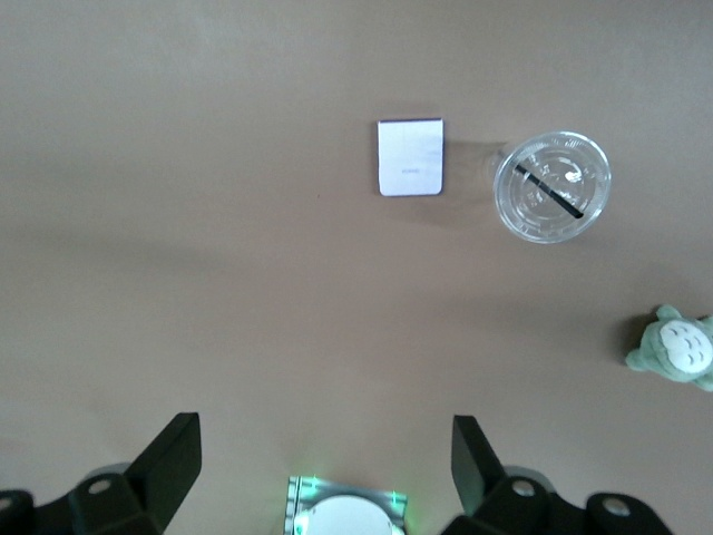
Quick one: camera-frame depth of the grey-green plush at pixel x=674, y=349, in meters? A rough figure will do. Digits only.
0.50

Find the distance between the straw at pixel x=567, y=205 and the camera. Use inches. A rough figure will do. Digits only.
14

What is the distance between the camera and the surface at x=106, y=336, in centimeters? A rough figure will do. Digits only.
64

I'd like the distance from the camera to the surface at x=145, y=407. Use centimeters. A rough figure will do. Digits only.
68

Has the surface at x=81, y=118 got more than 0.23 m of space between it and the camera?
Yes

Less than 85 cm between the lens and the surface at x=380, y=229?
Yes

